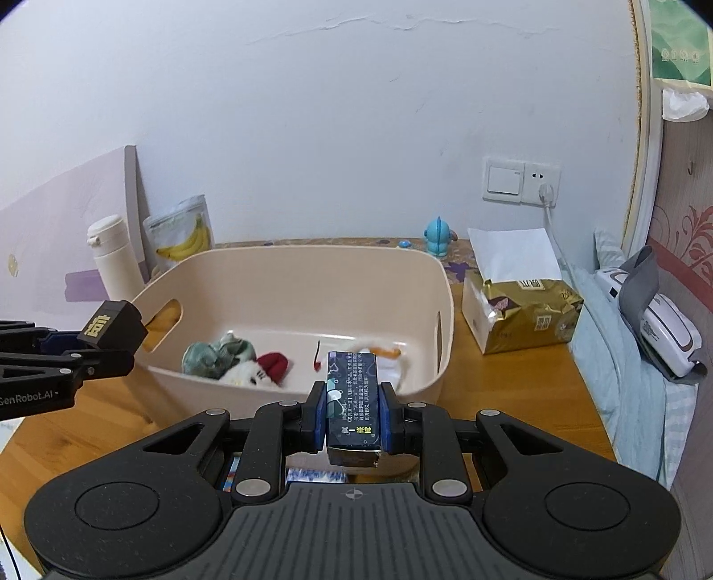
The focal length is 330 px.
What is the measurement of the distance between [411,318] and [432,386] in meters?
0.187

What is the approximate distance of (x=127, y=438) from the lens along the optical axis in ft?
0.927

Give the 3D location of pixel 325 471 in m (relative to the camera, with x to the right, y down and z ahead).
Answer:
(-0.022, 0.122, 0.239)

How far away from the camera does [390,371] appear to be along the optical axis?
1.056 feet

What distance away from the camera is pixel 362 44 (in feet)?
1.549

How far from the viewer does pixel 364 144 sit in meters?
0.589

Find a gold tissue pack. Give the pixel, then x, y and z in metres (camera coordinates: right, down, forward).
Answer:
[522, 308], at (0.185, -0.006, 0.334)

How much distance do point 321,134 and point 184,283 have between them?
0.410 m

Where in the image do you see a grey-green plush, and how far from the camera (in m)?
(219,353), 0.311 m

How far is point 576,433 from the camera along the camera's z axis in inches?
10.22

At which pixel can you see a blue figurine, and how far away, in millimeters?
(439, 237), 570 millimeters

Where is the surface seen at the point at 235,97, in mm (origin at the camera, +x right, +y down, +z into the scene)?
(-241, -441, 546)

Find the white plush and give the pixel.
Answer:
[379, 353]

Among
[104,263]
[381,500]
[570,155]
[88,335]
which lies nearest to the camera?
[381,500]

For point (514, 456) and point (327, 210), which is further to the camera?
point (327, 210)

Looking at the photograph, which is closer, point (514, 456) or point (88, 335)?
point (514, 456)

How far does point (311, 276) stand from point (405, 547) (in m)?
0.344

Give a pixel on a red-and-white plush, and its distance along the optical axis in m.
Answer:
[263, 370], 0.312 m

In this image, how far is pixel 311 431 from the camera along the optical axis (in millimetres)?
93

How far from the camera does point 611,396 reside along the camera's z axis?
0.330m

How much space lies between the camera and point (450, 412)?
0.305 metres

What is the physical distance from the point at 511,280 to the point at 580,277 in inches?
8.00

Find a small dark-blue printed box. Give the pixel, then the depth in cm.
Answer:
(353, 397), 12.1 cm
